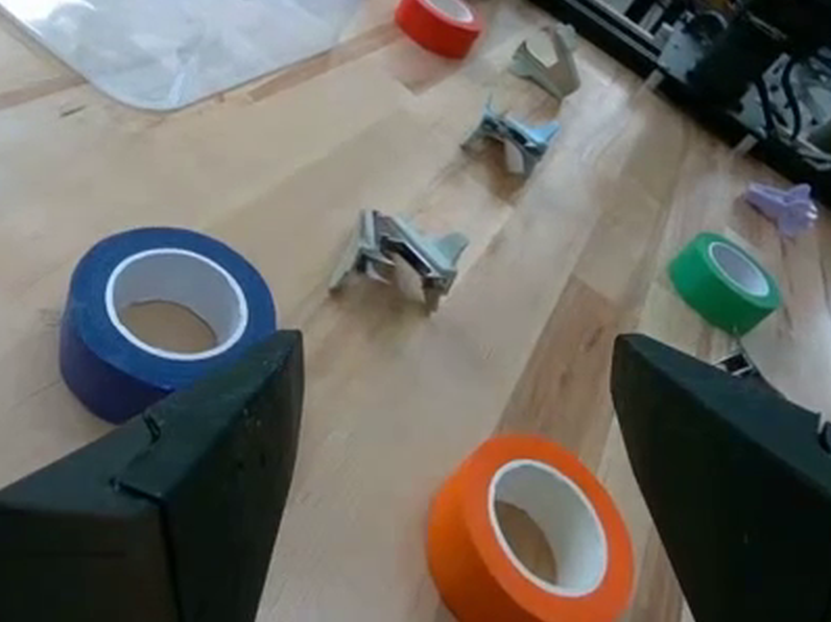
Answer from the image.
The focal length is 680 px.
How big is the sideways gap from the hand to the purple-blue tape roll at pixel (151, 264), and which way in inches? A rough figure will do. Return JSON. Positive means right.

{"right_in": -4}

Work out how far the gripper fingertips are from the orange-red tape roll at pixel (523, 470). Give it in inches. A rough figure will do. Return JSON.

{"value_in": 5}

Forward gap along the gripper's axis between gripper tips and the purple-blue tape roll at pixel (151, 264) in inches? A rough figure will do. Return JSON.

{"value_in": 4}

